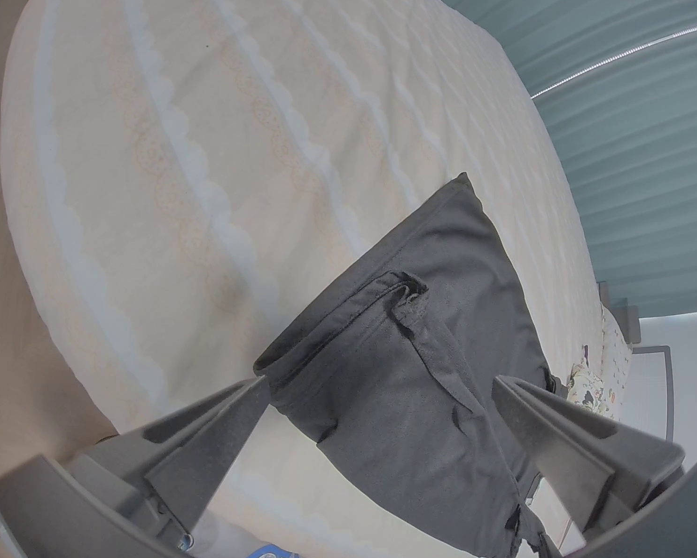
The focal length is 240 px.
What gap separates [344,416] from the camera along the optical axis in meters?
0.136

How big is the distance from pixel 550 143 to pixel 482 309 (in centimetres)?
102.4

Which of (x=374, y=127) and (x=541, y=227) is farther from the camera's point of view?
(x=541, y=227)

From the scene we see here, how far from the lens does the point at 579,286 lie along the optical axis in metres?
0.604

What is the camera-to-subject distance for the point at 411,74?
0.235 meters

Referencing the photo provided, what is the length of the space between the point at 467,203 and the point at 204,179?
232mm

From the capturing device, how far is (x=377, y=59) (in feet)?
0.678

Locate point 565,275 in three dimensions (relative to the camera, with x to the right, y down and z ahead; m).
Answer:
(0.560, -0.001, 0.489)

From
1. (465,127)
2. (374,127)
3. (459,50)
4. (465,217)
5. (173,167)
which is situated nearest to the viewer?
(173,167)

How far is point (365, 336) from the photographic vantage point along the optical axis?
15.5cm

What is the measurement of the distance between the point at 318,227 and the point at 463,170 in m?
0.213

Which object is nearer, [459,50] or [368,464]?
[368,464]

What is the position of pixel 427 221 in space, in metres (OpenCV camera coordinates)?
(0.069, -0.051, 0.204)

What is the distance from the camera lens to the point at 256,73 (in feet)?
0.457

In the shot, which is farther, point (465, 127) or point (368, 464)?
point (465, 127)

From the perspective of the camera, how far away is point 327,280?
157 millimetres

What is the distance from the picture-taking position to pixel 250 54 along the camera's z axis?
137 mm

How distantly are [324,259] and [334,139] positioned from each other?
94 mm

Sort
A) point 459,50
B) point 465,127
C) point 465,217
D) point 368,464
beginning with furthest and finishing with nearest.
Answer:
point 459,50
point 465,127
point 465,217
point 368,464

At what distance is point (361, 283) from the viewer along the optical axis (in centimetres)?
16.5

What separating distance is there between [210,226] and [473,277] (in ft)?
0.746

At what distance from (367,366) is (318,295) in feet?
0.176

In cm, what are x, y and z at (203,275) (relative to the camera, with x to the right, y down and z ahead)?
(-7.6, -0.1, 11.9)
